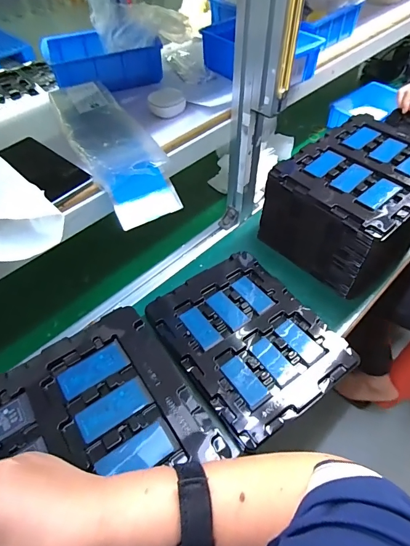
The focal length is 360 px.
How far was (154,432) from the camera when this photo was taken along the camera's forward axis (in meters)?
0.365

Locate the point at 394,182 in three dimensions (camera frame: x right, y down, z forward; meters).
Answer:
(0.317, -0.152, 0.599)

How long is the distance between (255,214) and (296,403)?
0.416m

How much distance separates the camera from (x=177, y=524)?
24.5 centimetres

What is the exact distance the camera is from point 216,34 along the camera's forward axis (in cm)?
68.9

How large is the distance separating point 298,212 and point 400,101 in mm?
489

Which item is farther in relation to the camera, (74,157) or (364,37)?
(364,37)

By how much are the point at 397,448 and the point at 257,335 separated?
1.097m

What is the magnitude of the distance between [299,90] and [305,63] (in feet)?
0.301

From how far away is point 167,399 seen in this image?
0.381 m

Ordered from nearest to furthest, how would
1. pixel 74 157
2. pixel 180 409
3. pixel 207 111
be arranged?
pixel 180 409, pixel 74 157, pixel 207 111

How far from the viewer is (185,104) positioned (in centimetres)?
60.5

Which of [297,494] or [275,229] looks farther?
[275,229]

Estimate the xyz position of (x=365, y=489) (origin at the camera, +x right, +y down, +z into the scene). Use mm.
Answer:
(110, 149, 247)

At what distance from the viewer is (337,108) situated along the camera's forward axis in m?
0.946

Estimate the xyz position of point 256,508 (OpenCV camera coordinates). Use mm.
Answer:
(36, 166, 252)

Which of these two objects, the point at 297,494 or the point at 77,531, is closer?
the point at 77,531

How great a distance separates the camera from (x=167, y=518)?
24.4cm

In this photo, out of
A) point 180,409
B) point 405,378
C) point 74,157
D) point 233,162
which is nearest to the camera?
point 180,409

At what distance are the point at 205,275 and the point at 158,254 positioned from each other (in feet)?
0.401

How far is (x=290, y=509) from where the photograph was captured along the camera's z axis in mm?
249

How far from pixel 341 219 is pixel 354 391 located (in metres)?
0.834

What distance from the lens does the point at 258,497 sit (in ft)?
0.841
